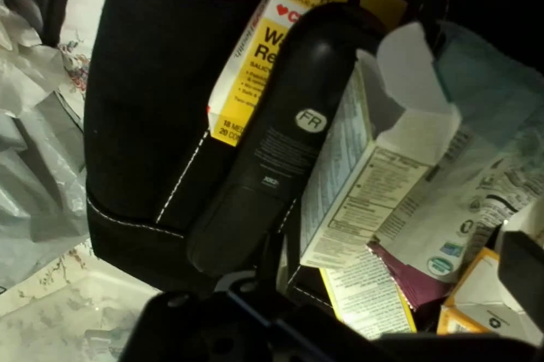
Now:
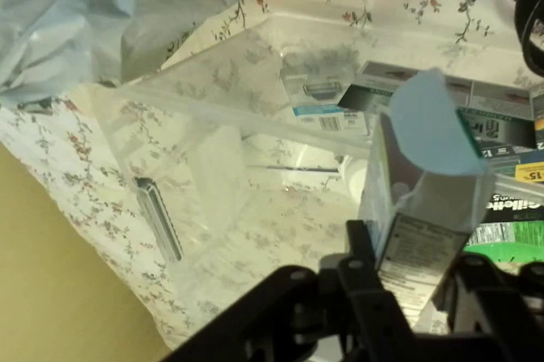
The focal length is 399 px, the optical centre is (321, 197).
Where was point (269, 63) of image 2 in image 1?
[91, 311]
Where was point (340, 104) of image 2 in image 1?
out of view
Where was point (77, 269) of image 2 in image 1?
out of view
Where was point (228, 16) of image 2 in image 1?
[50, 265]
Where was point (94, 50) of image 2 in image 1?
out of view
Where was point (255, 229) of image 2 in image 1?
out of view
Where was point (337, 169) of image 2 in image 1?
out of view
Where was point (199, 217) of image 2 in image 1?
out of view
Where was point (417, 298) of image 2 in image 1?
moved
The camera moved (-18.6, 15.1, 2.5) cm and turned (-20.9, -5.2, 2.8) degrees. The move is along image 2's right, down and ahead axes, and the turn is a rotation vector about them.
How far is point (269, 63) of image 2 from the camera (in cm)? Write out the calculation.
In image 1: (91, 311)
Lens distortion: small
Corrected for the turn = (91, 311) rotated by (20.9, 5.2, -2.8) degrees = (147, 170)
Parallax in x = 147 - 269 = -122 px
Pixels from centre = 147 - 321 = -174 px
Depth = (focal length * move right - pixels from centre * move ahead) / parallax = (399 * (-18.6) - (-174) * 2.5) / (-122) = (-7421.4 - (-435)) / (-122) = -6986.4 / (-122) = 57.3 cm
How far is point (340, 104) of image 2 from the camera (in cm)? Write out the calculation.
In image 1: out of view, so can't triangulate
Depth ≈ 32.6 cm
